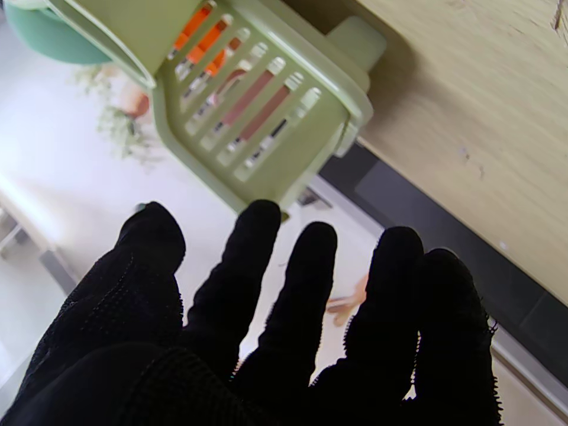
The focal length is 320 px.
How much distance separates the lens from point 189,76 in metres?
0.276

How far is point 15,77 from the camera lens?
80.4 cm

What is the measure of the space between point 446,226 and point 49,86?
3.284 feet

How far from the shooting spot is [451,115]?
313 millimetres

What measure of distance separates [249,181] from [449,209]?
40.7 centimetres

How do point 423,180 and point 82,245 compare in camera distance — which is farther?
point 82,245

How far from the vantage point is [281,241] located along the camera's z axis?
751 millimetres

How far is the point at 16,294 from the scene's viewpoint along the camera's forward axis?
2.665ft

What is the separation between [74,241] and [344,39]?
0.848m

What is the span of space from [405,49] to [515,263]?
421mm

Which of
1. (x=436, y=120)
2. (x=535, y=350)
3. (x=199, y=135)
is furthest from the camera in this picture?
(x=535, y=350)

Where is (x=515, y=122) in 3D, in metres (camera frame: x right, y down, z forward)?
(0.169, -0.067, 0.256)

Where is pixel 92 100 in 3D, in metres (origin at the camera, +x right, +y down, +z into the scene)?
(-0.501, -0.292, 0.801)

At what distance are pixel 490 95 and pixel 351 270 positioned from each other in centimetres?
49.7

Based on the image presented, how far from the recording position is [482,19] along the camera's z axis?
0.200 m

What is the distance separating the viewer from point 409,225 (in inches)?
26.19

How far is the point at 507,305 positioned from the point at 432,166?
33.1cm

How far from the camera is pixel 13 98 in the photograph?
806 millimetres

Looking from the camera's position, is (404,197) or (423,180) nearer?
(423,180)

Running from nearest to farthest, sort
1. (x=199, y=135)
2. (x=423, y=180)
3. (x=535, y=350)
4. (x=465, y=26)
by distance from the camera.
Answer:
(x=465, y=26)
(x=199, y=135)
(x=423, y=180)
(x=535, y=350)

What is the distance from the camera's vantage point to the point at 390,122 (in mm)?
436

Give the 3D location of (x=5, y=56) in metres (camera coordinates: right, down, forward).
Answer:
(-0.762, -0.429, 0.813)

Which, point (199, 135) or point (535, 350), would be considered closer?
point (199, 135)
